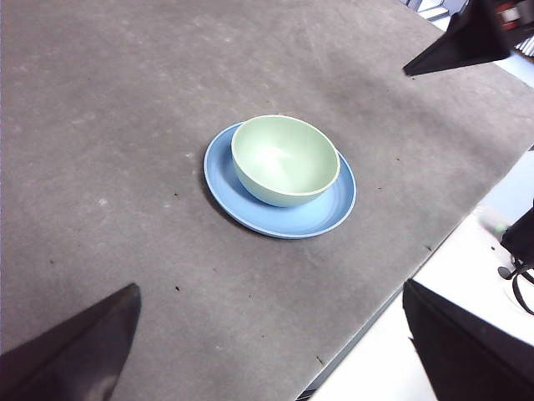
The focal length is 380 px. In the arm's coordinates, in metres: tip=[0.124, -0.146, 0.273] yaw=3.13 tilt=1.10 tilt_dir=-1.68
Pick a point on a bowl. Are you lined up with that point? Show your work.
Bowl: pixel (285, 159)
Going straight down, the gripper lands: below the image
Offset right in the image ≈ 0.060 m
Offset up in the image ≈ 0.330 m
Image right, in the arm's axes = (cos(yaw), sin(yaw)) = (cos(3.13), sin(3.13)) = (-1.000, 0.012)
Image up, in the arm's axes = (-sin(yaw), cos(yaw)) = (-0.012, -1.000)
Move = offset right × image right + offset up × image up = 0.060 × (-1.000, 0.012) + 0.330 × (-0.012, -1.000) = (-0.064, -0.329) m
Target = tip + move = (0.124, -0.146) + (-0.064, -0.329) = (0.060, -0.475) m
Length of the move = √((-0.064)² + (-0.329)²) = 0.335 m
Lined up (within 0.02 m)? 0.335 ≥ 0.02, so no
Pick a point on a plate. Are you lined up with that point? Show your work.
Plate: pixel (329, 209)
Going straight down, the gripper lands: below the image
Offset right in the image ≈ 0.118 m
Offset up in the image ≈ 0.256 m
Image right, in the arm's axes = (cos(yaw), sin(yaw)) = (cos(3.13), sin(3.13)) = (-1.000, 0.012)
Image up, in the arm's axes = (-sin(yaw), cos(yaw)) = (-0.012, -1.000)
Move = offset right × image right + offset up × image up = 0.118 × (-1.000, 0.012) + 0.256 × (-0.012, -1.000) = (-0.121, -0.255) m
Target = tip + move = (0.124, -0.146) + (-0.121, -0.255) = (0.003, -0.401) m
Length of the move = √((-0.121)² + (-0.255)²) = 0.282 m
Lined up (within 0.02 m)? 0.282 ≥ 0.02, so no
